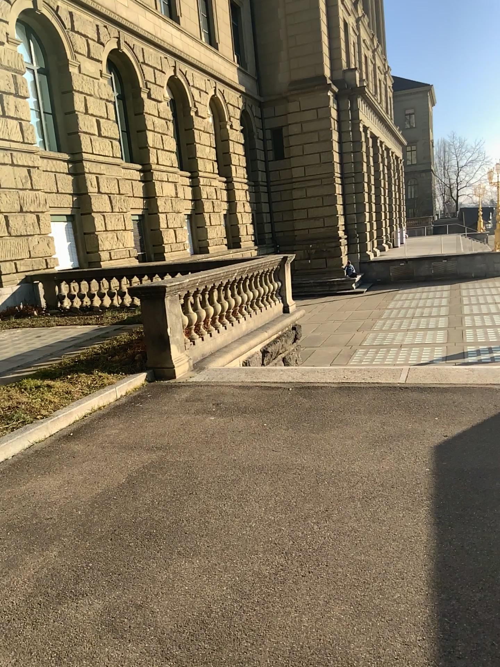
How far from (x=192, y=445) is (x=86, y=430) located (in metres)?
1.28

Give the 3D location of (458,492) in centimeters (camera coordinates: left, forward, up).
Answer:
(-115, 304, -91)

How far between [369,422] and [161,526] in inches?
76.2

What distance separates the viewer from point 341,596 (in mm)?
2285

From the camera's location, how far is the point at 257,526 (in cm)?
290

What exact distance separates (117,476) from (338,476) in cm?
147

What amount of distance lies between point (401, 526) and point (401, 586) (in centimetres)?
48

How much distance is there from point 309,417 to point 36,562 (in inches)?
95.1

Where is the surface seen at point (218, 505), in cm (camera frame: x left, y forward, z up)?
(17, 317, -103)

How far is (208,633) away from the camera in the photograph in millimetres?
2127

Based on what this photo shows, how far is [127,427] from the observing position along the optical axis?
4.82 m

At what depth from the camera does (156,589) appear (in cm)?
243

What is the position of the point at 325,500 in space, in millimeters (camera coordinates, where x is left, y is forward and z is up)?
(-432, 3115, -980)

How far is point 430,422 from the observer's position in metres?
4.12

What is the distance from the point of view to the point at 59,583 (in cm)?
254

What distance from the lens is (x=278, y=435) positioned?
13.8 feet

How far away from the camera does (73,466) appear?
13.0 feet
